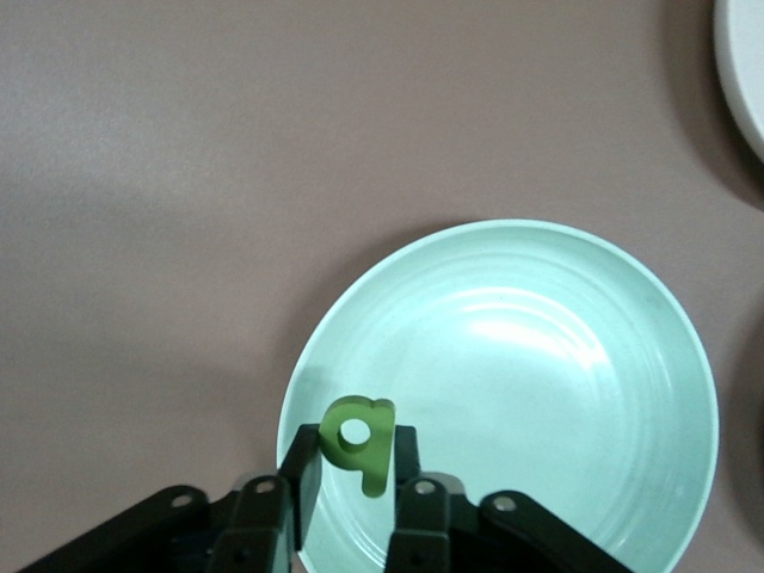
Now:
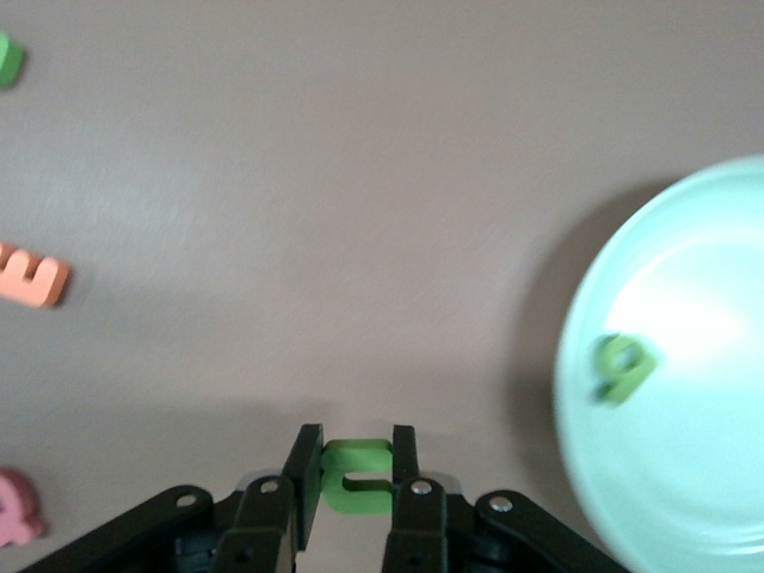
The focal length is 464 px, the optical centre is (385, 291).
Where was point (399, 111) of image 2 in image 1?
[169, 119]
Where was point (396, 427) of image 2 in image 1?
on the gripper
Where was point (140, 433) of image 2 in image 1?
out of view
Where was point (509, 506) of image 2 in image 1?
on the gripper
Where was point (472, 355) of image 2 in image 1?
[218, 381]
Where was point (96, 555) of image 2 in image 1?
on the gripper
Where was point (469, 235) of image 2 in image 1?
[230, 259]
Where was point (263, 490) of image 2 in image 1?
on the gripper
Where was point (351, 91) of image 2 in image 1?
[118, 90]
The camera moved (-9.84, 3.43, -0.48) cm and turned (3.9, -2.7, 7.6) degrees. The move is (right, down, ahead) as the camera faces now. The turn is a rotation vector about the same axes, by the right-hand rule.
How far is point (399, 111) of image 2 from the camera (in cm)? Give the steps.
Same point in image 1: (169, 119)
Lens distortion: small
Corrected for the turn = (169, 119) rotated by (-3.9, 2.7, -7.6) degrees = (181, 184)
Shift in x = 181 - 399 = -218 px
Pixels from centre = 181 - 385 = -204 px
Depth = (focal length × move right - pixels from centre × move ahead) / shift = (464 × (-9.84) - (-204) × (-0.48)) / (-218) = (-4565.76 - 97.92) / (-218) = -4663.68 / (-218) = 21.4 cm
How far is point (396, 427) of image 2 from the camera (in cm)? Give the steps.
Same point in image 1: it moves with the camera, so can't triangulate
Estimated depth ≈ 15.7 cm
